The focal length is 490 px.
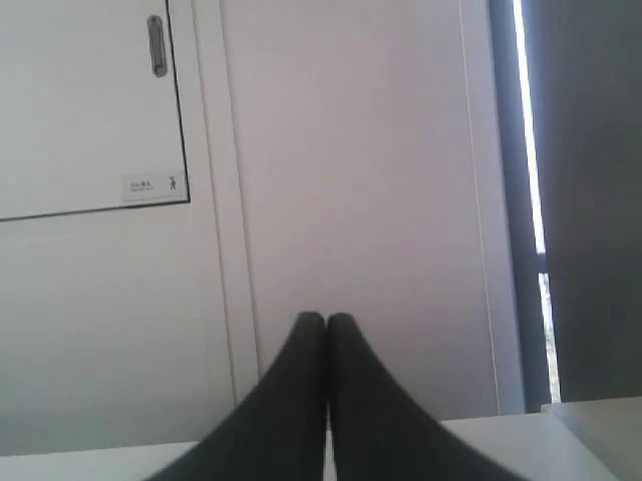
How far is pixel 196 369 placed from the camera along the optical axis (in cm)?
116.4

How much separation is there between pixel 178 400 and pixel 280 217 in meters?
0.492

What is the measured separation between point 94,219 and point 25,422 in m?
0.504

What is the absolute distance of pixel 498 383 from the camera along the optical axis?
1.158 meters

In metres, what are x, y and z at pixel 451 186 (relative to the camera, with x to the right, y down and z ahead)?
(0.302, -0.072, 1.137)

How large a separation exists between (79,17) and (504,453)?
1.182 meters

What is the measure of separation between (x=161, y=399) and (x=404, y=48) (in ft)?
3.241

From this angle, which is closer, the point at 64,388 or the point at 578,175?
the point at 578,175

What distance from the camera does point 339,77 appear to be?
1.127 metres

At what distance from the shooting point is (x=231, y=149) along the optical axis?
1135 mm

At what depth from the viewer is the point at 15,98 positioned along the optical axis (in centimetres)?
113.9

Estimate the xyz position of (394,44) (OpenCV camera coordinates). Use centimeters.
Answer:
(16.9, -39.4, 112.6)

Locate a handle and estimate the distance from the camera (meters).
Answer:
[156, 45], 1.126 meters

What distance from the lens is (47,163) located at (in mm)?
1139

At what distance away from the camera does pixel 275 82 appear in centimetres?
112.7

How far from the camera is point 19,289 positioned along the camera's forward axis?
1161 mm

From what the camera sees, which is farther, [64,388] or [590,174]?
[64,388]
